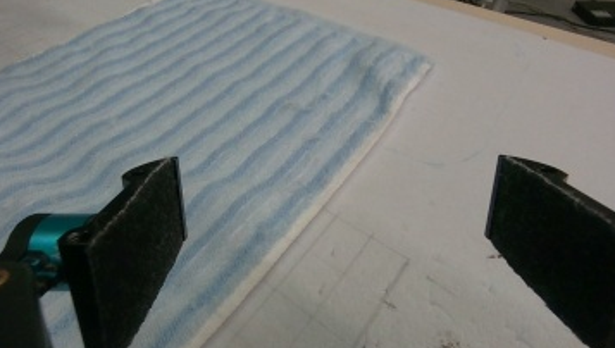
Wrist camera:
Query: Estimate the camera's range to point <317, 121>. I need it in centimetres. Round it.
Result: 24 cm
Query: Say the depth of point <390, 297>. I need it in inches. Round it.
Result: 6 in
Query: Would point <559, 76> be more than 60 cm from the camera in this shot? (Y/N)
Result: N
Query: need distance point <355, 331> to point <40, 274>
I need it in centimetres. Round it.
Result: 12 cm
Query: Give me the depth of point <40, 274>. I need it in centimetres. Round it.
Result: 7 cm
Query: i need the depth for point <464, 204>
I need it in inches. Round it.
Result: 8 in
